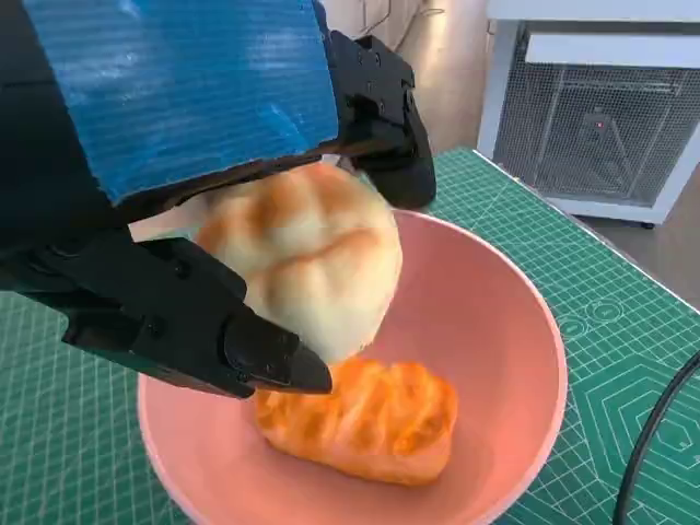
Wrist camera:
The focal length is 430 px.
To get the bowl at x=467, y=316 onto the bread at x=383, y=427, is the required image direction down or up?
Down.

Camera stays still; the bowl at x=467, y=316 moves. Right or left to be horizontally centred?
Left.

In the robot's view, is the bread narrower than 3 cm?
No.

